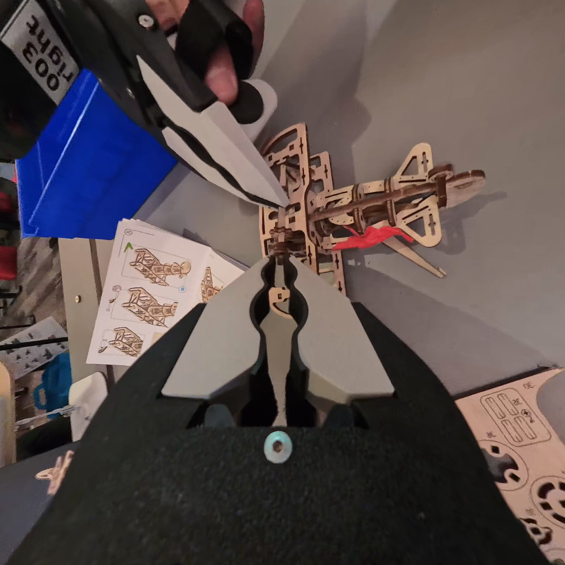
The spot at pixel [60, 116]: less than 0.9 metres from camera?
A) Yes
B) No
A)
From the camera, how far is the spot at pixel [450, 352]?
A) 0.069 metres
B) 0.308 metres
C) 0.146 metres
C)
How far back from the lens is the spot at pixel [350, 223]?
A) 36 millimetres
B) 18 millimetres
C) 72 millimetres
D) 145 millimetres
D)
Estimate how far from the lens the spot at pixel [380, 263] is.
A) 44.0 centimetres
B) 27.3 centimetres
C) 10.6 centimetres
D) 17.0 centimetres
D)
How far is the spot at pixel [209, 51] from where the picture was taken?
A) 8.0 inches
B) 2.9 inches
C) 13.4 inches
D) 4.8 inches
D)
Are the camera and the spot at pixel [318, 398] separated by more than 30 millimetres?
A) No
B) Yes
B)
